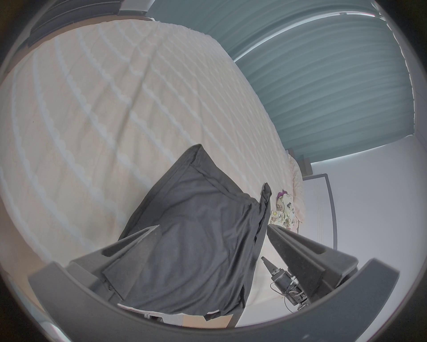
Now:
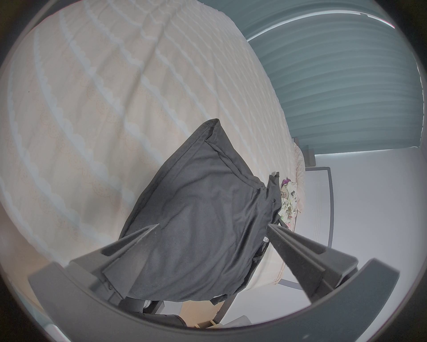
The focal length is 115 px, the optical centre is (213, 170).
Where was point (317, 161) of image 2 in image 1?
[313, 169]
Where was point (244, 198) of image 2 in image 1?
[234, 215]
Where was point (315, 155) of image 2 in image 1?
[312, 164]
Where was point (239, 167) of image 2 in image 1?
[226, 186]
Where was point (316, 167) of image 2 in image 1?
[313, 176]
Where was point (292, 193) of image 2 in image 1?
[288, 205]
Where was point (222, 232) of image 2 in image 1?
[211, 249]
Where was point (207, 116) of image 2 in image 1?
[192, 142]
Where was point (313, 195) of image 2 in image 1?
[313, 203]
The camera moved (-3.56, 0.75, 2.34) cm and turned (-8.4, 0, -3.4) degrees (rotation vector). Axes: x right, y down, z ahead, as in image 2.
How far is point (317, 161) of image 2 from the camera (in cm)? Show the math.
In image 1: (313, 169)
Lens distortion: too large to triangulate
Estimated depth ~ 136.3 cm
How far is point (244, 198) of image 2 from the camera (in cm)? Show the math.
In image 1: (234, 215)
Lens distortion: small
Without the rotation = (234, 215) rotated by (8.4, 0, 3.4) degrees = (231, 198)
Parallax in x = 231 - 244 = -13 px
Pixels from centre = 231 - 213 = 18 px
Depth = (focal length * move right - pixels from centre * move ahead) / parallax = (115 * (-3.56) - 18 * 2.34) / (-13) = (-409.4 - 42.12) / (-13) = -451.52 / (-13) = 34.7 cm
